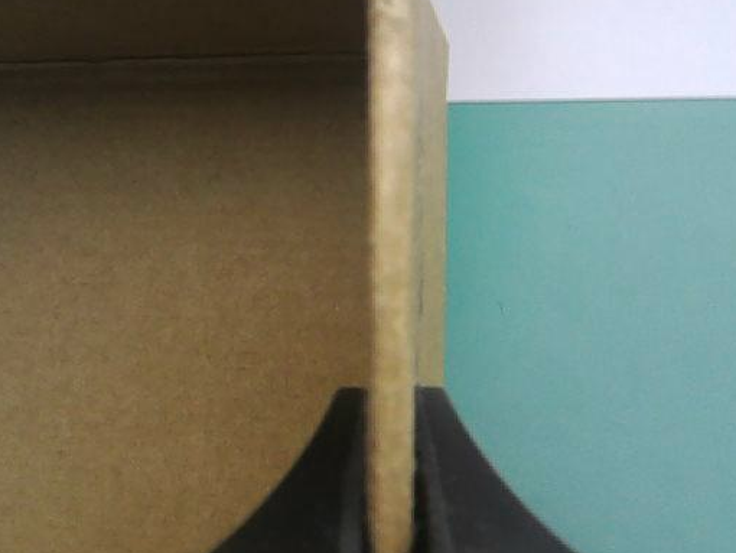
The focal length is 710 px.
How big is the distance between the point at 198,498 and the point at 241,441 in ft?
0.06

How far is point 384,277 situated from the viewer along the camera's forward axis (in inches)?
3.10

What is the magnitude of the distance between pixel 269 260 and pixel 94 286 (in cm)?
4.6

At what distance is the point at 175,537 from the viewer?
0.625ft

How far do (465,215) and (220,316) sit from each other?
1.406 ft

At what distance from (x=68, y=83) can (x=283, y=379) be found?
9.3cm

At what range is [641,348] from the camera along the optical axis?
1.631 ft

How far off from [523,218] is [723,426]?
0.689 ft

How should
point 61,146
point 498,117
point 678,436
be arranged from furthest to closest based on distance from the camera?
point 498,117, point 678,436, point 61,146

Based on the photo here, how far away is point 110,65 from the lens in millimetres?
179

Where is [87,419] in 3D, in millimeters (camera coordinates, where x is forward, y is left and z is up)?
(189, 73, -37)

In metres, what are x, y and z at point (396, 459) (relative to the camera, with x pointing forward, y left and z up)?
(0.084, -0.003, -0.021)

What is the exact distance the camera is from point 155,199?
0.598ft

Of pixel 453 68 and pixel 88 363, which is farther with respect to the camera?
pixel 453 68

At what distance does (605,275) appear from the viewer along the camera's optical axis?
20.96 inches

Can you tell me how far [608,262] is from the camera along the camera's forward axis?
0.54 meters

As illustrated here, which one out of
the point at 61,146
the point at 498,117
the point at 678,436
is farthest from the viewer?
the point at 498,117

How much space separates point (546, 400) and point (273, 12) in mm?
412

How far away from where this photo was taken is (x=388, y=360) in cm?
8.0

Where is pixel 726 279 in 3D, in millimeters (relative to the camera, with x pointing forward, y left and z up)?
(507, -255, -2)

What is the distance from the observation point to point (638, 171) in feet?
1.87

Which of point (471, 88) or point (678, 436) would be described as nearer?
point (678, 436)

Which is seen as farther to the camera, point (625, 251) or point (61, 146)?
point (625, 251)
